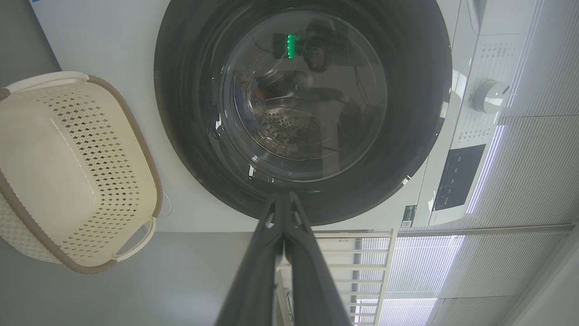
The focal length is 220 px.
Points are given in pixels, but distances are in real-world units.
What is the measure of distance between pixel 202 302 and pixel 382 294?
6.044ft

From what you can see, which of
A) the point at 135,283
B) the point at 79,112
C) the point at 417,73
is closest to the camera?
the point at 417,73

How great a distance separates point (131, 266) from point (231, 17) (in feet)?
2.06

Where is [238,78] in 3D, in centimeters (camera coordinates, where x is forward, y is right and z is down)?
(39.2, -9.4, -17.3)

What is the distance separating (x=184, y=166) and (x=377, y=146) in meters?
0.40

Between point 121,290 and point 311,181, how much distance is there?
1.768 ft

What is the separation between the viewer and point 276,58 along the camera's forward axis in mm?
377

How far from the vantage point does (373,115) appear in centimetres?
40.2

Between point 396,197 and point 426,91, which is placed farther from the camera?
point 396,197

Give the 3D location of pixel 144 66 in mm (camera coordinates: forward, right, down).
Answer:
(379, -262, -192)

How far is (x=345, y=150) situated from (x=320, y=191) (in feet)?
0.33

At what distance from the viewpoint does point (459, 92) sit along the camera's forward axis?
37.5 centimetres

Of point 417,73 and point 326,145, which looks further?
point 326,145

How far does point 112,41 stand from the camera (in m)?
0.36

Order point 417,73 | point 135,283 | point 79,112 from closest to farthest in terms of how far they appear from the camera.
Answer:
point 417,73 < point 79,112 < point 135,283

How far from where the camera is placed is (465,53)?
1.134ft

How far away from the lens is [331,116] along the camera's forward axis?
0.42m

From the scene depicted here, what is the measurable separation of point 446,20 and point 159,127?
535mm

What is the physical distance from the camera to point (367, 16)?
319 millimetres

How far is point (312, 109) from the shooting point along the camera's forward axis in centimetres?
42.3

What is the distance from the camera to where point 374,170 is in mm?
425

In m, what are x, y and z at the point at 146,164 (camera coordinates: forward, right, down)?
(0.466, -0.311, -0.021)

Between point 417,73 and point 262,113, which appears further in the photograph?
point 262,113
